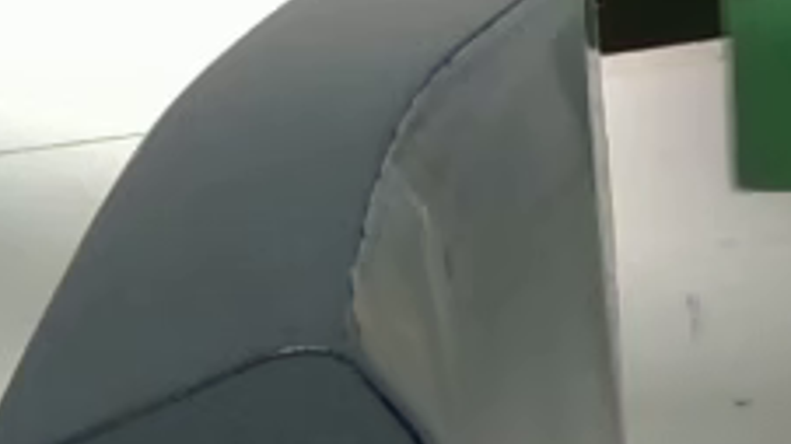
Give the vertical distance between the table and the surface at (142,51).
About 0.0 centimeters
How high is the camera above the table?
About 26.7 centimeters
